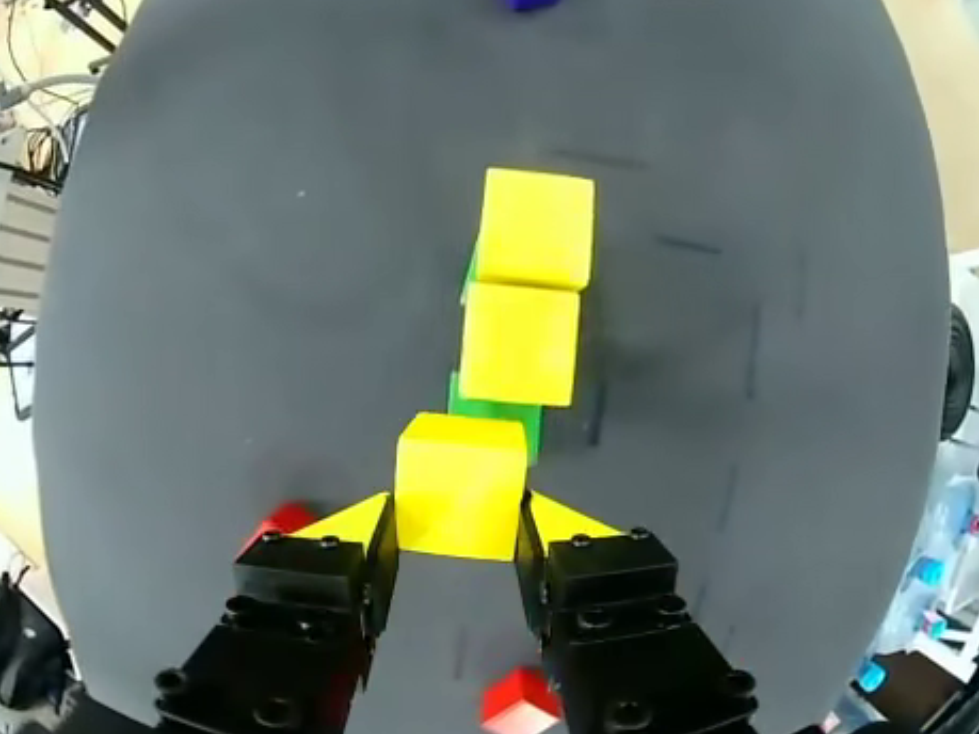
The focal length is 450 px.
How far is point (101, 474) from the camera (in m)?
0.212
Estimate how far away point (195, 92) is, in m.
0.216
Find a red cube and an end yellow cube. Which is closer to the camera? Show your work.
Red cube: at (523, 707), depth ≈ 16.8 cm
End yellow cube: at (461, 466), depth ≈ 10.1 cm
Comparison: 10.1 < 16.8
Closer to the camera: end yellow cube
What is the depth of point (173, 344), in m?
0.211
